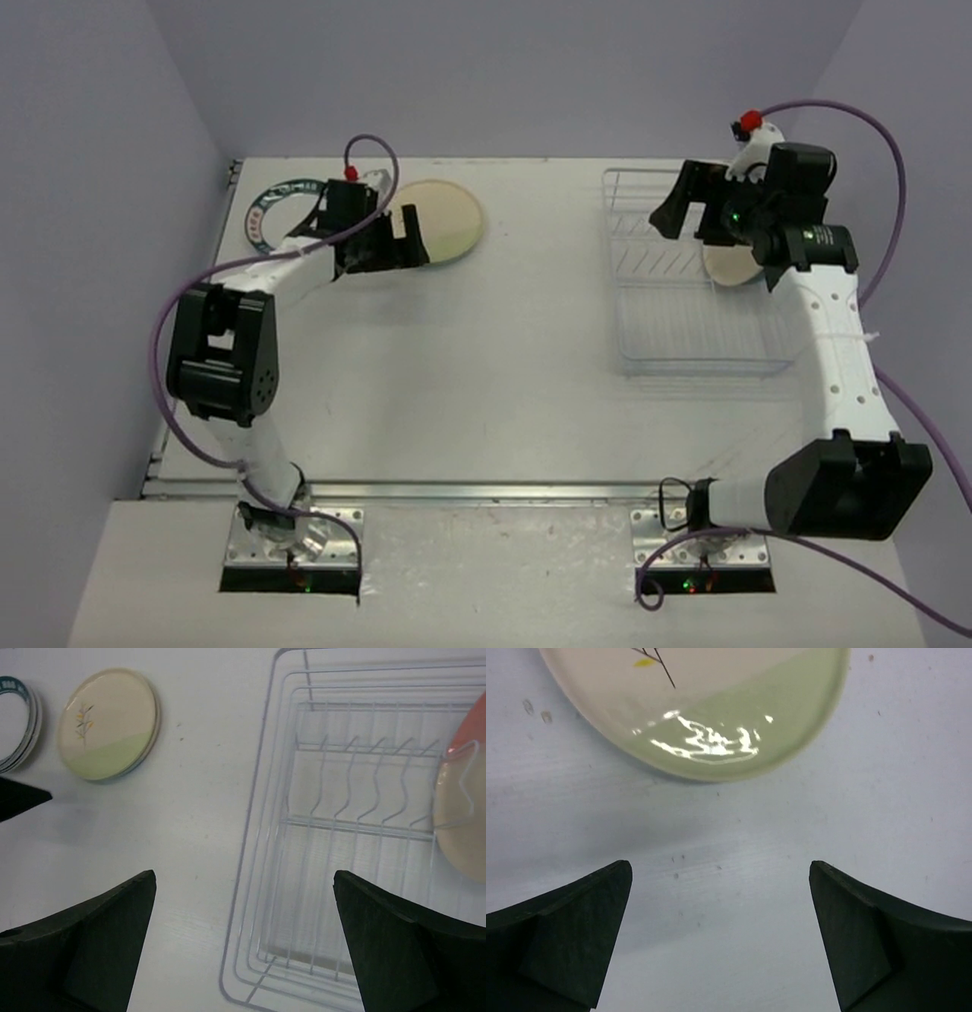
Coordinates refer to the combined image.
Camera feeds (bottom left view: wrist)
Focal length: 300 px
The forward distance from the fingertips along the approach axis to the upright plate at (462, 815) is 16.5 centimeters.
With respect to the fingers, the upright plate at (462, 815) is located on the right.
